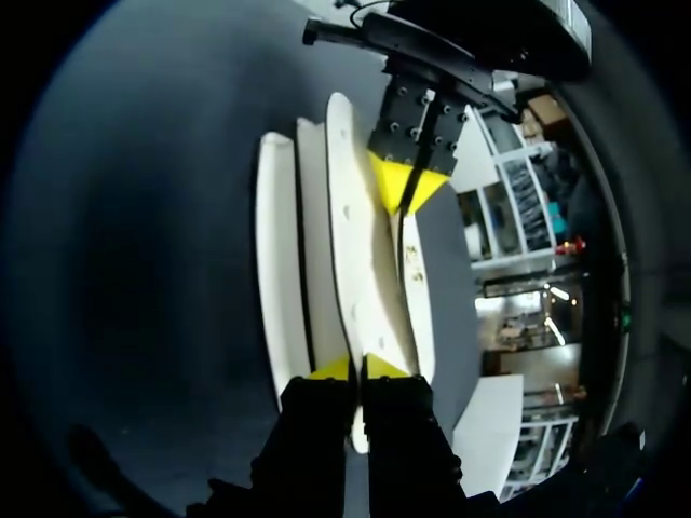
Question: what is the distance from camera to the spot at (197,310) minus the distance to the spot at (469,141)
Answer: about -29.0 cm

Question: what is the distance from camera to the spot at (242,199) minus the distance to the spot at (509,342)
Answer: about -341.7 cm

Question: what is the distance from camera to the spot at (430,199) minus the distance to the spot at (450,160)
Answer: about 28.6 cm

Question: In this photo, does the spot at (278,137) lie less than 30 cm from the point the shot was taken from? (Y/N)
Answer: Y

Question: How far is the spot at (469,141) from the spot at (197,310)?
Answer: about 51.9 cm

